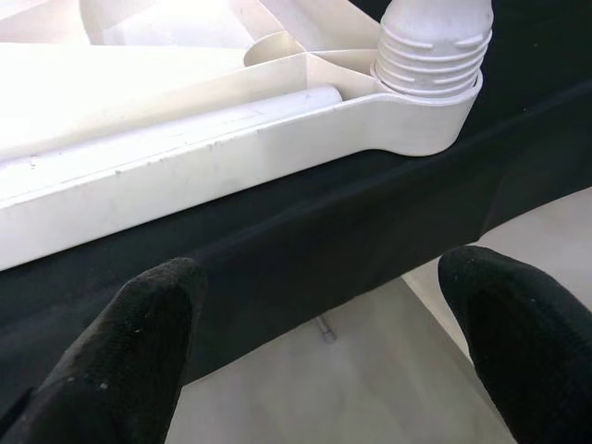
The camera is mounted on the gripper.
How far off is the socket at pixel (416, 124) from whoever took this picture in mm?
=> 207 mm.
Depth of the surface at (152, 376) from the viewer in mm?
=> 68 mm.
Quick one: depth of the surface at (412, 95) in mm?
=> 196 mm.
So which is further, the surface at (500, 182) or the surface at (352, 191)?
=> The surface at (500, 182).
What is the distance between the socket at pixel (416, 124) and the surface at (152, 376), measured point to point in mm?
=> 185 mm.
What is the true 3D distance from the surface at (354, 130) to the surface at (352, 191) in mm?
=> 33 mm.
